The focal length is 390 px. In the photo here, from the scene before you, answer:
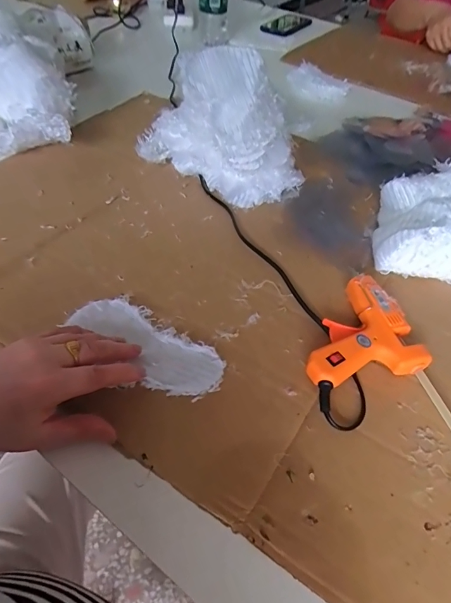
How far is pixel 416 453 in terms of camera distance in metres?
0.315

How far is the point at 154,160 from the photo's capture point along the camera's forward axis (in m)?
0.587

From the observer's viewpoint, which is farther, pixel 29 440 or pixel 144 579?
pixel 144 579

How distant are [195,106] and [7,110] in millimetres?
316

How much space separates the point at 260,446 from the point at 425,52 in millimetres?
1174

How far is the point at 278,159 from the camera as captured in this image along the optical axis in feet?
1.659

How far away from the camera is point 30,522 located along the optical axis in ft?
1.443

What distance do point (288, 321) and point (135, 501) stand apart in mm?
216

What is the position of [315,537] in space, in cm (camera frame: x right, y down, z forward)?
(6.4, 16.9, 27.4)

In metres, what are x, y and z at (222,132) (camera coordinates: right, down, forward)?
(-0.003, -0.203, 0.479)

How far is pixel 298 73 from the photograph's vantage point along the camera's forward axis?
0.815 meters

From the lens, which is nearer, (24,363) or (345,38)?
(24,363)

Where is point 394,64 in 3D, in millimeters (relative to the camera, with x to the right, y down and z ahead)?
(418, -583, 989)

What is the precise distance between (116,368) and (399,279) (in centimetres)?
32.7

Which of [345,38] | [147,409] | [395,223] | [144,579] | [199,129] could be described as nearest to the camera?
[147,409]

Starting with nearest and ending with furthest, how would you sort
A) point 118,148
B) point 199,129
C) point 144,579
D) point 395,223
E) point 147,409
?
point 147,409, point 395,223, point 199,129, point 118,148, point 144,579

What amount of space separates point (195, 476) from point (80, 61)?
89.6 centimetres

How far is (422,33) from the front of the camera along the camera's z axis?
107.4 centimetres

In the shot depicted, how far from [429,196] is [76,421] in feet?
1.465

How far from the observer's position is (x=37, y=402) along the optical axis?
28.4cm

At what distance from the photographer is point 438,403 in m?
0.347

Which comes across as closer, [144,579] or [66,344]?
[66,344]

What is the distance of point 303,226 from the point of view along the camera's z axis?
20.13 inches
